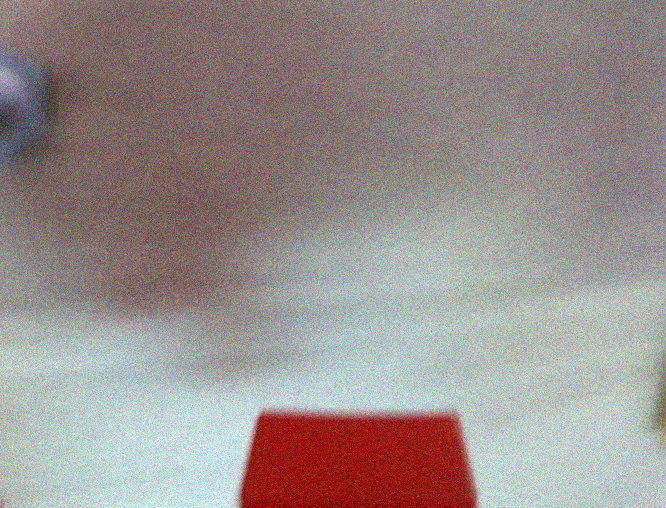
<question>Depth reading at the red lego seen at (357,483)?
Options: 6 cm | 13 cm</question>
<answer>6 cm</answer>
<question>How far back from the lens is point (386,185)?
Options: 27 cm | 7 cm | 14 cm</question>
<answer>14 cm</answer>
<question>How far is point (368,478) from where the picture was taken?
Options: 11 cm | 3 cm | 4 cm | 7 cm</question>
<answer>7 cm</answer>
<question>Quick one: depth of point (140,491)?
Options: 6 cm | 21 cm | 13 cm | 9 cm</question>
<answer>13 cm</answer>
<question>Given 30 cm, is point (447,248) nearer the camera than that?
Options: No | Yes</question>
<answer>Yes</answer>
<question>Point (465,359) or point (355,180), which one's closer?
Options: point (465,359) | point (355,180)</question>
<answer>point (355,180)</answer>
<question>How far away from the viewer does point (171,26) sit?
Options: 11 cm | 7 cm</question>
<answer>11 cm</answer>
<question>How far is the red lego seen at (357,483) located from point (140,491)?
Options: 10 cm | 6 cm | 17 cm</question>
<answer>10 cm</answer>
